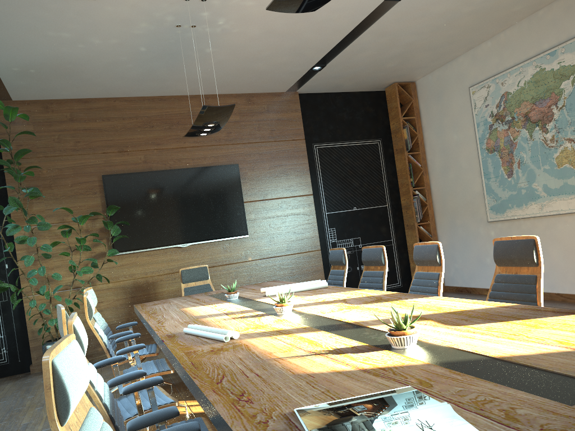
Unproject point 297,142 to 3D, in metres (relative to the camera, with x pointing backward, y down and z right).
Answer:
(-8.26, -1.59, 0.17)

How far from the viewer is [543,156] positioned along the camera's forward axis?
21.2ft

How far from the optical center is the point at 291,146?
27.0 ft

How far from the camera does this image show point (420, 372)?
1.76m

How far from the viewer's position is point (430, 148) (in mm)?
8590

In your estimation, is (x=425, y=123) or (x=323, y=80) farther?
(x=425, y=123)

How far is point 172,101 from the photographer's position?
7.57m

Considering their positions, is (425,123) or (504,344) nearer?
(504,344)

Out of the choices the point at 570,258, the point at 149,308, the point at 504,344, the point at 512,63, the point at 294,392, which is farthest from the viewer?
the point at 512,63

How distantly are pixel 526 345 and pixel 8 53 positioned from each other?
5.73 meters

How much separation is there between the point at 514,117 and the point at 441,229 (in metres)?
2.38

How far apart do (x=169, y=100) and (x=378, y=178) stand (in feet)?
12.5

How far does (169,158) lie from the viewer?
24.6ft

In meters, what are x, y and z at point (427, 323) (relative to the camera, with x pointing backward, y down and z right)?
(-2.55, 0.44, 0.72)

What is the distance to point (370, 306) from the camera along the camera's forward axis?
3.33m

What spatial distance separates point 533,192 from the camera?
669 centimetres

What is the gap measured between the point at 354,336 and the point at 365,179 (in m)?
6.56

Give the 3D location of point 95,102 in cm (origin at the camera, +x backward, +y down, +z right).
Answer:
(-718, -196, -277)

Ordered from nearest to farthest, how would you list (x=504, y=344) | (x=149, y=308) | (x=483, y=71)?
1. (x=504, y=344)
2. (x=149, y=308)
3. (x=483, y=71)

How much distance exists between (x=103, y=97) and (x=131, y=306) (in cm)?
306

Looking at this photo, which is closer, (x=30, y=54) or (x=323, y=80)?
(x=30, y=54)

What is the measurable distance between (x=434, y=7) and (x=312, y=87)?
2.78 m

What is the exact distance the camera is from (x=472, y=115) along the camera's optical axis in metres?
7.56
